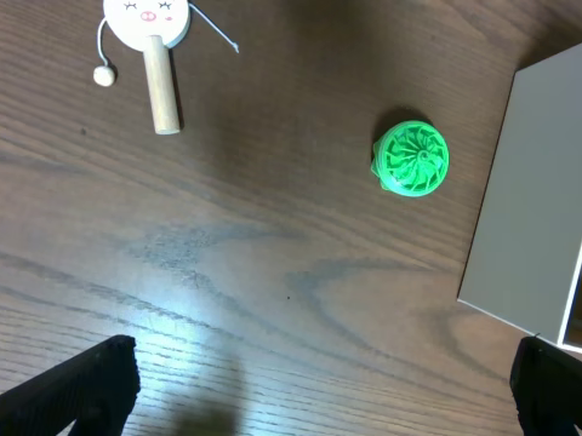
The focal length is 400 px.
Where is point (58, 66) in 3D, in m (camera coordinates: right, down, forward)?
(-0.144, -0.094, 0.254)

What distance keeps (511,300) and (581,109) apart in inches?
4.86

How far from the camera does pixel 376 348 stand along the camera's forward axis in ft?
0.957

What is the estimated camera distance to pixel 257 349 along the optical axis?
0.917 ft

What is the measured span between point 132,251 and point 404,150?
19.1 cm

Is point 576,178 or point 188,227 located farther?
point 188,227

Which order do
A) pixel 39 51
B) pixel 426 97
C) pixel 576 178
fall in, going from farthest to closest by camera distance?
1. pixel 426 97
2. pixel 39 51
3. pixel 576 178

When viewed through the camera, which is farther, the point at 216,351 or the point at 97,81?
the point at 216,351

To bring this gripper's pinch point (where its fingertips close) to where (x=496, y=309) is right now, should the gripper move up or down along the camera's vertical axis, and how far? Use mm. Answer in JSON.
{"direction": "down", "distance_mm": 27}

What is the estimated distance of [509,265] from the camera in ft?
0.814

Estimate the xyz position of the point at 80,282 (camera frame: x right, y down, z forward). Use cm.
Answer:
(-13.5, 4.2, 26.2)

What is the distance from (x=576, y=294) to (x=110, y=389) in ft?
1.169

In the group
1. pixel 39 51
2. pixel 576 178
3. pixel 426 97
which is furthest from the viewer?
pixel 426 97

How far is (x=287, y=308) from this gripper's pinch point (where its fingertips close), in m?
0.189

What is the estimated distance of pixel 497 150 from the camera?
0.966ft

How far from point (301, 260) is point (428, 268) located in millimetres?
99

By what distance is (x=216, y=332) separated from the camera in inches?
10.84

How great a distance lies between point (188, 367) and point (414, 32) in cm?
28.9

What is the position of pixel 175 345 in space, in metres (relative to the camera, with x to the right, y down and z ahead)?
(-0.078, 0.087, 0.272)

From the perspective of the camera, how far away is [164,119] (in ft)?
0.823

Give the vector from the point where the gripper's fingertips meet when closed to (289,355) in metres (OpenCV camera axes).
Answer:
(-0.007, 0.065, 0.188)

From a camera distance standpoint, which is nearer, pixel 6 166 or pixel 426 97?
pixel 6 166

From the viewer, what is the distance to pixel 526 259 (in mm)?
234

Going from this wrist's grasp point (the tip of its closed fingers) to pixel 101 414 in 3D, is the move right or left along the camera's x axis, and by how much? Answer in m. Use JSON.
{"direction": "left", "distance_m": 0.048}

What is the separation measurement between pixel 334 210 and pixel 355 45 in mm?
119

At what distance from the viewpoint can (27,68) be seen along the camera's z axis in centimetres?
25.2

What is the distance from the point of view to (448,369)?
0.301 m
